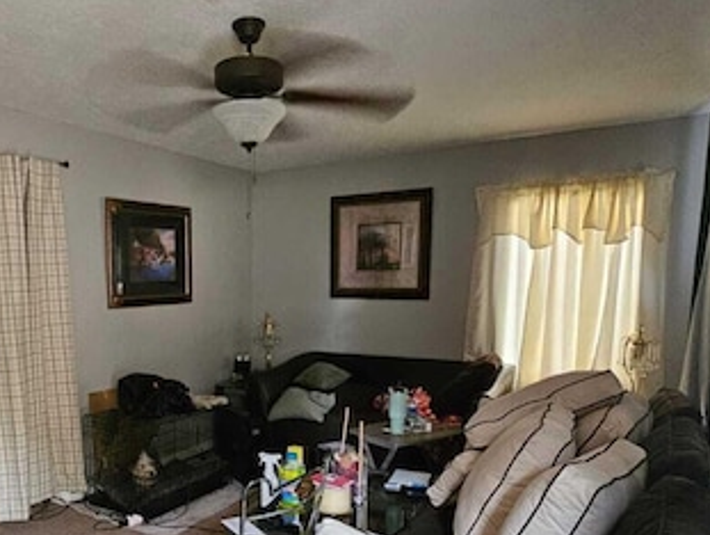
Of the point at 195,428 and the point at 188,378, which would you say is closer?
the point at 195,428

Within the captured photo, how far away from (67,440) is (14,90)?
2035mm

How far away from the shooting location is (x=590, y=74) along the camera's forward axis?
3394 millimetres

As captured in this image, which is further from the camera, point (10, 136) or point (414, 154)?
point (414, 154)

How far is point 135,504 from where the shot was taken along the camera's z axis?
10.5 ft

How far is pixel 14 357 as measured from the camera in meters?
3.14

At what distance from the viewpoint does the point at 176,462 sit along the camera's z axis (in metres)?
3.67

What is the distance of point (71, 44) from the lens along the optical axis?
2533mm

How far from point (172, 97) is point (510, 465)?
251cm

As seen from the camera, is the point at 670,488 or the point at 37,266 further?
the point at 37,266

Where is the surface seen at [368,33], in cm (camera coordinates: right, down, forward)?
(1, -90, 265)

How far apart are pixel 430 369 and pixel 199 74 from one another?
2.75 metres

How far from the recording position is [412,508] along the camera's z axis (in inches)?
102

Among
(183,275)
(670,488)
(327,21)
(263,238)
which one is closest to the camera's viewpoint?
(670,488)

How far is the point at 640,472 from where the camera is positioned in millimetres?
1781

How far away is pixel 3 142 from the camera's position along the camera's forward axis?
130 inches

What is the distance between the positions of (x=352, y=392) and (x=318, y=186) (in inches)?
71.5

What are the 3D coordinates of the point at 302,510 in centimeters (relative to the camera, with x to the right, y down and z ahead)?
(-19, 88, 203)

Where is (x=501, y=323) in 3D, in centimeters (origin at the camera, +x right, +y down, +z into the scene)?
(100, 45, 461)

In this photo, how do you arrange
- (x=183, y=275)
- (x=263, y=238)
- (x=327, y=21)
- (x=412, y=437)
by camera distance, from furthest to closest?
1. (x=263, y=238)
2. (x=183, y=275)
3. (x=412, y=437)
4. (x=327, y=21)

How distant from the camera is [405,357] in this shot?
4938mm

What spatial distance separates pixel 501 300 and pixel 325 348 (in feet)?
5.01

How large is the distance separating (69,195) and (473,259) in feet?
9.50
